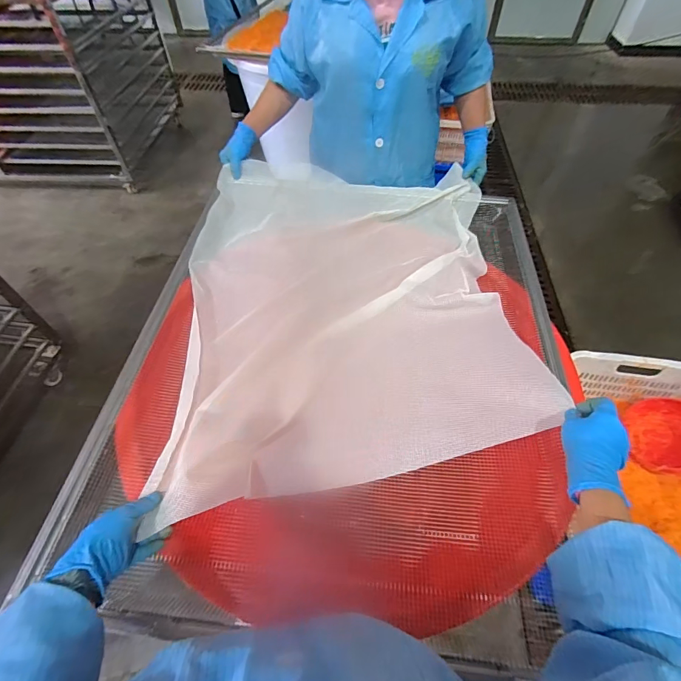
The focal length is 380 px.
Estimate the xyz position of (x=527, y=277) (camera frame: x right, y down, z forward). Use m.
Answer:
(0.408, -0.137, 0.839)

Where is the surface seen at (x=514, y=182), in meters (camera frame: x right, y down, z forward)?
(1.147, -1.039, 2.531)

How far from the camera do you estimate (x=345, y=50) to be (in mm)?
881

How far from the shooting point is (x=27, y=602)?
0.38 metres

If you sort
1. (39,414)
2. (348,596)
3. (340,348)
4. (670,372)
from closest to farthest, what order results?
(348,596), (340,348), (670,372), (39,414)

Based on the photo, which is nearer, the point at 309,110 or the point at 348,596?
the point at 348,596

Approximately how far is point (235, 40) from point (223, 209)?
1601 millimetres

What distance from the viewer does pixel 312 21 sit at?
876 mm

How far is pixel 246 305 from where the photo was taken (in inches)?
34.39

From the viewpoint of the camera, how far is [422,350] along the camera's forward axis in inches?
30.85

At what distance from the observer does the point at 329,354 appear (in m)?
0.78

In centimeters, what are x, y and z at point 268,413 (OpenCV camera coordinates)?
(-12.9, 13.1, 68.7)

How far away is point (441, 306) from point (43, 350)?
1564mm

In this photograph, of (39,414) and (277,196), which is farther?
(39,414)

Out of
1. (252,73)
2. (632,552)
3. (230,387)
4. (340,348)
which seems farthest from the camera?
(252,73)

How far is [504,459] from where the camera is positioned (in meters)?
0.66

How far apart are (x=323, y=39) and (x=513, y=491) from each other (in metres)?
1.01

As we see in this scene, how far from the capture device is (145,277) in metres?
2.14

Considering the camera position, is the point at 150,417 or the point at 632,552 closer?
the point at 632,552

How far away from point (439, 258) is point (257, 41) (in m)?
1.87

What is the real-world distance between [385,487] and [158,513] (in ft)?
1.13

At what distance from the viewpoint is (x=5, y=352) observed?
1.37 metres

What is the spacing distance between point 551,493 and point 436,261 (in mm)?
542
